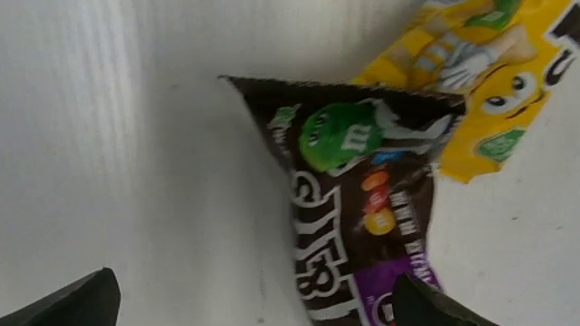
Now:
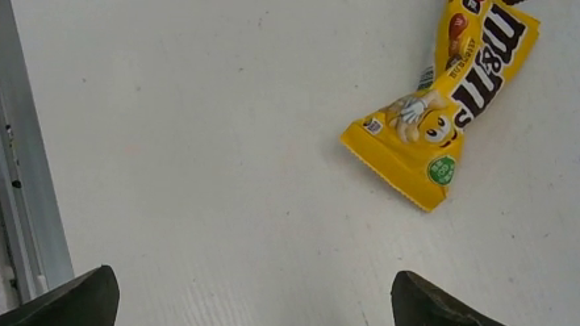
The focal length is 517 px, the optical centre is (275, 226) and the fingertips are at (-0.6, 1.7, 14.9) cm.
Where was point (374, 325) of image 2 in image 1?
[271, 286]
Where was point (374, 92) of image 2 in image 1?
out of view
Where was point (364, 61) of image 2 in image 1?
out of view
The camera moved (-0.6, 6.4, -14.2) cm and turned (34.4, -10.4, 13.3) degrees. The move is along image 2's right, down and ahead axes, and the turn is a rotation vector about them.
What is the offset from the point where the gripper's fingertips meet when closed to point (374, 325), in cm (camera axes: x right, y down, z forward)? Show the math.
In image 1: (271, 286)
Lens distortion: small
With the camera's turn undone = (271, 286) rotated by (-34.4, 10.4, -13.3) degrees = (446, 664)
Shift in y = 664 - 325 = 339 px
Pixels from centre = 664 - 226 = 438 px
Depth = (focal length · move down - pixels from centre · move ahead) / shift = (517 · 6.4 - 438 · (-14.2)) / 339 = (3308.8 - (-6219.6)) / 339 = 9528.4 / 339 = 28.1 cm
Right of the camera = (x - centre x) · depth / focal length = (374 - 275) · 28.1 / 517 = 5.4 cm
Down from the camera = (y - centre y) · depth / focal length = (325 - 226) · 28.1 / 517 = 5.4 cm
From the fingertips = (right, down, depth) - fingertips = (5.4, 5.4, 28.1) - (-0.6, 1.7, 14.9) = (6.0, 3.7, 13.2) cm
Between the fingers? no
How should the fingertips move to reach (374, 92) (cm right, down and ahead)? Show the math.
In image 1: out of view, so can't triangulate
Depth ≈ 30.4 cm
Right of the camera = (x - centre x) · depth / focal length = (374 - 275) · 30.4 / 517 = 5.8 cm
Down from the camera = (y - centre y) · depth / focal length = (92 - 226) · 30.4 / 517 = -7.9 cm
From the fingertips = (right, down, depth) - fingertips = (5.8, -7.9, 30.4) - (-0.6, 1.7, 14.9) = (6.4, -9.6, 15.5) cm
Between the fingers? no
